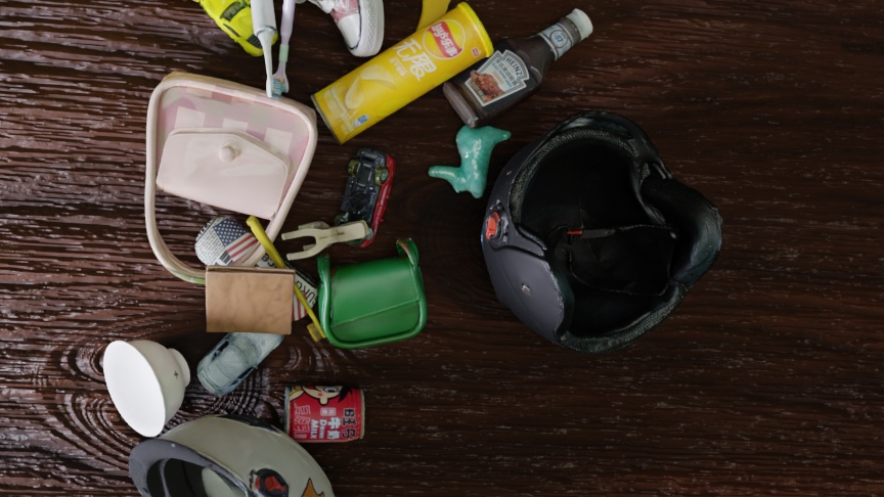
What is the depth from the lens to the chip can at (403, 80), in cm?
110.4
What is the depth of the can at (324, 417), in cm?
113.2
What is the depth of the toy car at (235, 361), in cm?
113.3
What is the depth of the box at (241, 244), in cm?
112.9
